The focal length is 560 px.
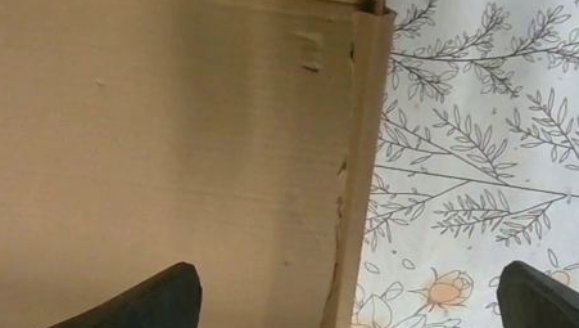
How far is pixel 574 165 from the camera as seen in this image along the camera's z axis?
0.684 feet

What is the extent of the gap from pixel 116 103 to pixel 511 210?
163mm

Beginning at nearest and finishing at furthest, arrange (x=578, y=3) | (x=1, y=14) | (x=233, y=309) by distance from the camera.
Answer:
(x=578, y=3)
(x=1, y=14)
(x=233, y=309)

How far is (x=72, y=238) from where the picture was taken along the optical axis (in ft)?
0.812

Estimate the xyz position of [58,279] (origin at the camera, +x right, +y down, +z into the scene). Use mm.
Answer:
(-101, 52, 255)

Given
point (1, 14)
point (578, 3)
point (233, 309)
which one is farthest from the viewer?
point (233, 309)

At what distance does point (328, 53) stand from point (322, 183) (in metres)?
0.051

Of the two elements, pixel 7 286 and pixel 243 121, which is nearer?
pixel 243 121

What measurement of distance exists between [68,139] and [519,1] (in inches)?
7.14

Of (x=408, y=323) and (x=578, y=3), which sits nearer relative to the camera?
(x=578, y=3)

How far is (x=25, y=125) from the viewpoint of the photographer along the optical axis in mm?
236

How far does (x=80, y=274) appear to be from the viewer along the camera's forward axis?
252mm

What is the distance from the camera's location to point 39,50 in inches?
8.90

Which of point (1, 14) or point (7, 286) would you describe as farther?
point (7, 286)

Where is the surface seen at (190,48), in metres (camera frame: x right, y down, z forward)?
(-0.036, -0.043, 0.217)

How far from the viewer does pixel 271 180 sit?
8.97 inches

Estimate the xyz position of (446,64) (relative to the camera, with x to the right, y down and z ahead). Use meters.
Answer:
(0.059, -0.037, 0.206)

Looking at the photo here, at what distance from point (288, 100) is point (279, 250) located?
0.208 ft

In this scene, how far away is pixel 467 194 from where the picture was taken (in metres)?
0.218

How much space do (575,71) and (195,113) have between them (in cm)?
14.6

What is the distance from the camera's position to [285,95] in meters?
0.217

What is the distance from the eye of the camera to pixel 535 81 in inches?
7.96

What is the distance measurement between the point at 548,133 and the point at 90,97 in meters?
0.179
